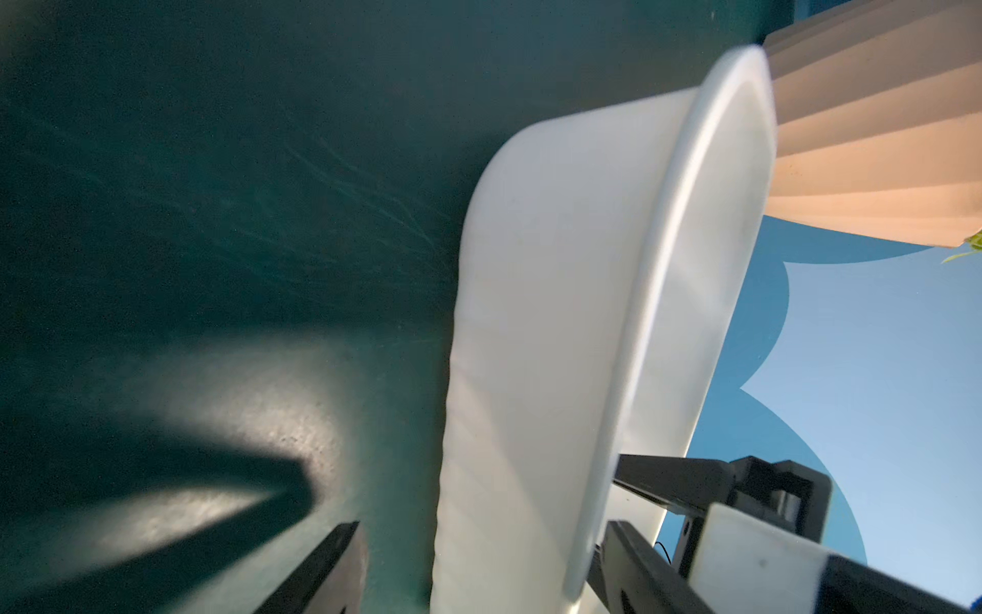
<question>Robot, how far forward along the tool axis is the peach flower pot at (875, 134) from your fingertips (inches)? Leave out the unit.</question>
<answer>8.7</answer>
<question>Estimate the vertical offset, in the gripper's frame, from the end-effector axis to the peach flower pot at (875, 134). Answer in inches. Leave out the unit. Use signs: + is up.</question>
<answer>3.6</answer>
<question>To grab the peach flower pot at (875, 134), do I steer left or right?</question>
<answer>right</answer>
